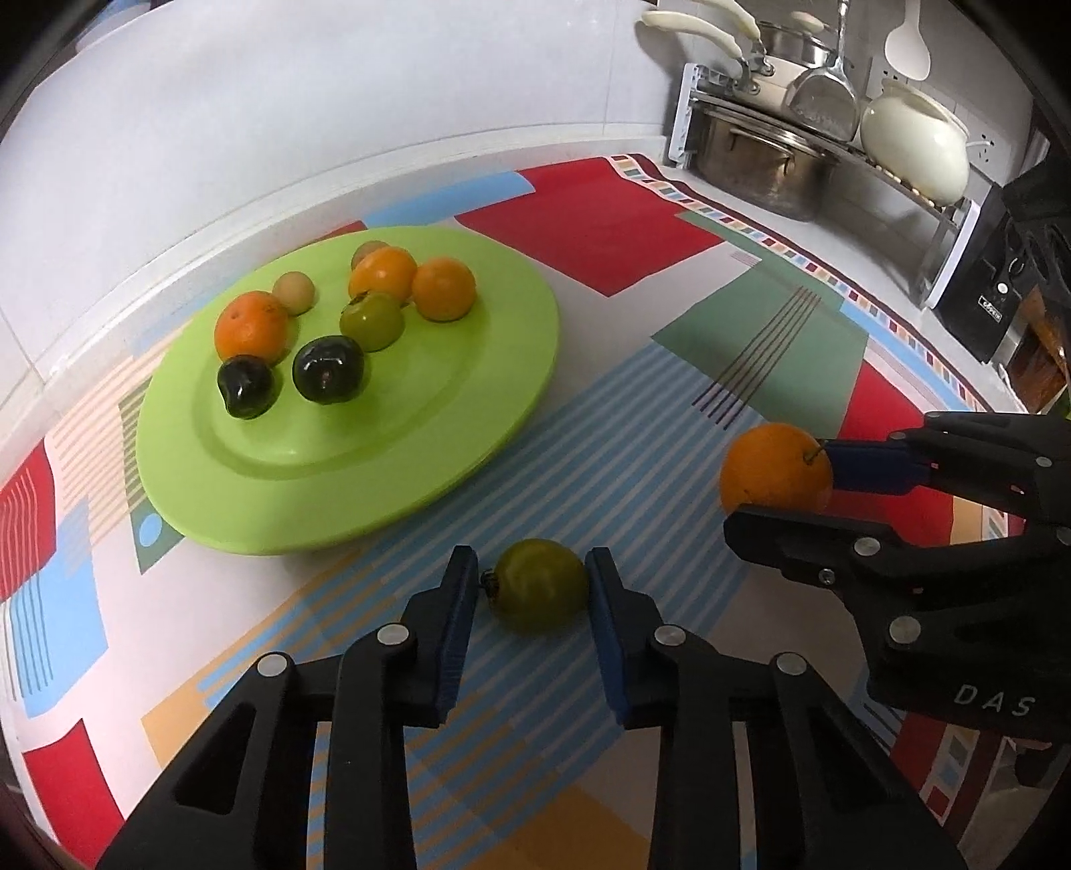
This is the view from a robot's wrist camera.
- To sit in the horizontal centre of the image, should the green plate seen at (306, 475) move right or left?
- Right
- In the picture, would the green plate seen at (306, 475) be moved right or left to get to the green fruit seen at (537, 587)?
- Right
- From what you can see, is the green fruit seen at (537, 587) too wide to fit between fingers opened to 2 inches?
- Nope
